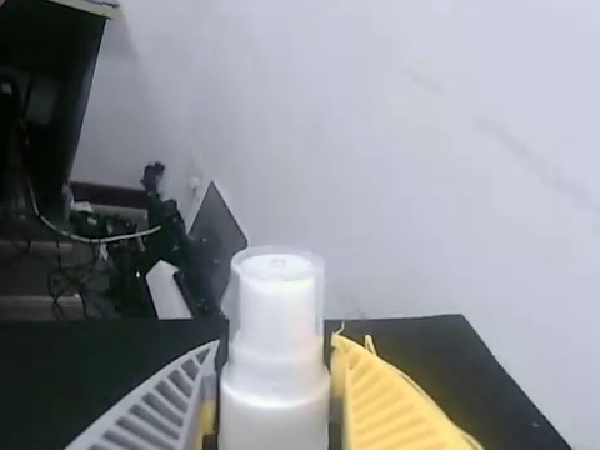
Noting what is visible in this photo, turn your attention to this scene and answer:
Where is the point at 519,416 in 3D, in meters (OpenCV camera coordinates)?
(0.258, 0.226, 0.665)

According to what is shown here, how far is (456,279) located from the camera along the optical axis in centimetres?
82.3

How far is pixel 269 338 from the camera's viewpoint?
4.52 inches

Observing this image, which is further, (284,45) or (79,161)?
(79,161)

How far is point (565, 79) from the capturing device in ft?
2.33

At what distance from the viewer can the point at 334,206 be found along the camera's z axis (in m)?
1.08

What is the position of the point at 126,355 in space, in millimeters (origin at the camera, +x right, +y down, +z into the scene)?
(-164, 124, 536)

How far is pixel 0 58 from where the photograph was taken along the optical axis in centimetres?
153.3

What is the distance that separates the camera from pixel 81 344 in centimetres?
52.7

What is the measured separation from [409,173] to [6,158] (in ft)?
4.26

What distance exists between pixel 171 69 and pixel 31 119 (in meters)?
0.43

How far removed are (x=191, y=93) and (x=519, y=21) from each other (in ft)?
3.47

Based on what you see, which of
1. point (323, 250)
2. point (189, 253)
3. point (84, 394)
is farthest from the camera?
point (189, 253)

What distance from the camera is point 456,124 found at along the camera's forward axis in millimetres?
846

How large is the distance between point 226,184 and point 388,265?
615 millimetres

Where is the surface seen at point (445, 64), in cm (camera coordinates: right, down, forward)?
(22.0, -24.2, 87.3)

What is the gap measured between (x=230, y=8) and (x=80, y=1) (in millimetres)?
390

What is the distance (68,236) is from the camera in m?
1.77

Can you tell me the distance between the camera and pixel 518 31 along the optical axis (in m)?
0.77

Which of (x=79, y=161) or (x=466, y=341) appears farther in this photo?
(x=79, y=161)

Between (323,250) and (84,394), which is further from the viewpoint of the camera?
(323,250)

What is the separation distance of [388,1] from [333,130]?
242mm

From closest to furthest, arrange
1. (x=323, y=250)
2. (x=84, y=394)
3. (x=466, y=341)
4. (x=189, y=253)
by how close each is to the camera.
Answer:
(x=84, y=394) < (x=466, y=341) < (x=323, y=250) < (x=189, y=253)
